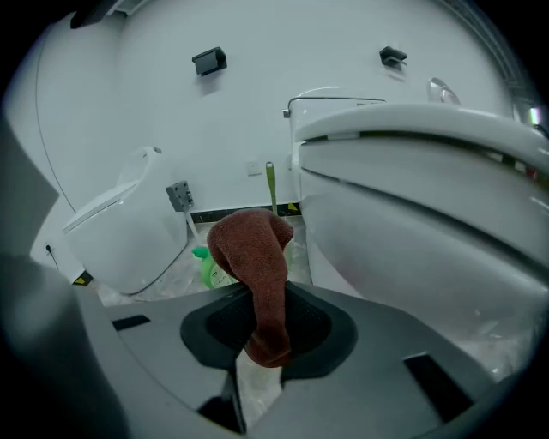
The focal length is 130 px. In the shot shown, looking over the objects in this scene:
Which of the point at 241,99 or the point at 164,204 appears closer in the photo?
the point at 164,204

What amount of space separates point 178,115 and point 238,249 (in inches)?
42.78

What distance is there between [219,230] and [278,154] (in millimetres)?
749

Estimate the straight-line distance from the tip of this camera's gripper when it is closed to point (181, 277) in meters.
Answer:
0.62

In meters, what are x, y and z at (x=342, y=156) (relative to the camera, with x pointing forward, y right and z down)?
(0.093, 0.056, -0.048)

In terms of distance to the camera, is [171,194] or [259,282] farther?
[171,194]

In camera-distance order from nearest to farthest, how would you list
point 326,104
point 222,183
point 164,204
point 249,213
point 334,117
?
1. point 334,117
2. point 249,213
3. point 326,104
4. point 164,204
5. point 222,183

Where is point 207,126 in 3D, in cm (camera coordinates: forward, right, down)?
(67.3, -42.1, -56.5)

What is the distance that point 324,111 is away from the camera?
36.2 cm

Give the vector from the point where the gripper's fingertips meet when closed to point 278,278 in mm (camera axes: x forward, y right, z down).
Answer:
(-20, 10, -9)

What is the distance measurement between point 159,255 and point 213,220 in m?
0.50

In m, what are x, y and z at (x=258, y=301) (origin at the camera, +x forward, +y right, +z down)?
(0.082, -0.011, 0.061)

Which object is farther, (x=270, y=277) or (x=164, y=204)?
(x=164, y=204)

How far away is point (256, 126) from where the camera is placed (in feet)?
2.19

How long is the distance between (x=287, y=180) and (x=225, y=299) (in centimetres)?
79.2

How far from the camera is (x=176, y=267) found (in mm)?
550

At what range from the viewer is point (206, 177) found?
0.83 m

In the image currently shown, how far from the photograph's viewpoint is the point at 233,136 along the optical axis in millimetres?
700

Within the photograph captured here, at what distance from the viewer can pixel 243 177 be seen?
2.664ft

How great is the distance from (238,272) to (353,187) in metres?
0.11

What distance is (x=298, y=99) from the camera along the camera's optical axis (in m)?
0.36

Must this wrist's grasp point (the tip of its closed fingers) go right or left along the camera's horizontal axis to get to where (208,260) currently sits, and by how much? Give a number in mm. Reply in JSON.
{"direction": "left", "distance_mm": 174}

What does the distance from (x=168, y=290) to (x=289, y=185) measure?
854 mm

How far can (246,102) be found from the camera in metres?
0.61

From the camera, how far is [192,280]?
47.9 cm

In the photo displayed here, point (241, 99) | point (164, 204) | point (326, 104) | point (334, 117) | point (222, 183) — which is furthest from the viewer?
point (222, 183)

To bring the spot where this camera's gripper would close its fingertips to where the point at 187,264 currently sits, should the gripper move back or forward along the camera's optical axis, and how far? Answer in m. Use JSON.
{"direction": "forward", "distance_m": 0.465}
